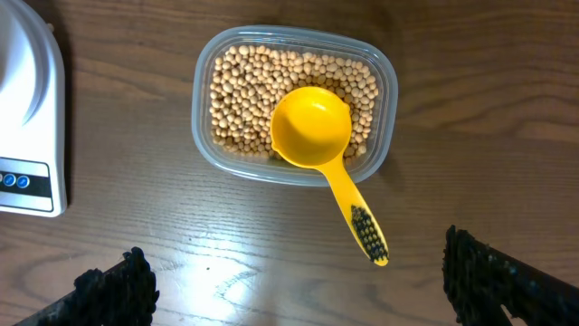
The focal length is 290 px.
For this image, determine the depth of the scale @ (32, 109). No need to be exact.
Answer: It's roughly 0.27 metres from the lens.
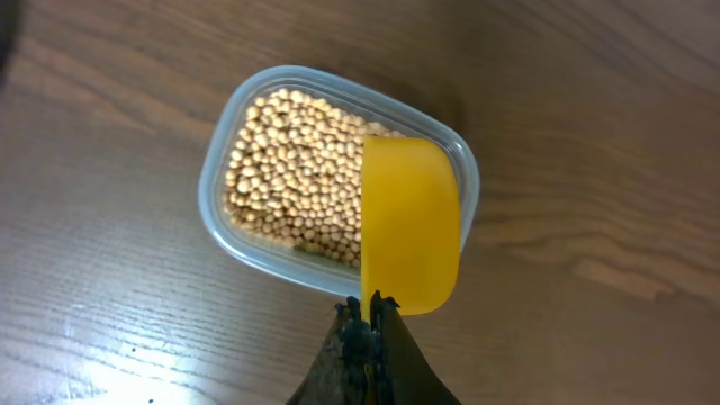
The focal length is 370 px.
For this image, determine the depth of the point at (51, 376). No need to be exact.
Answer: It's roughly 0.25 metres from the lens.
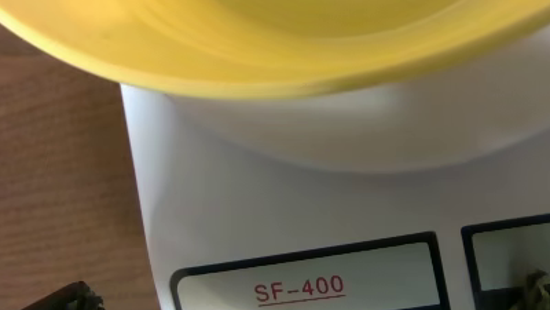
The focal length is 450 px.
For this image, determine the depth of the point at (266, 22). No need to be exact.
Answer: It's roughly 0.09 metres from the lens.
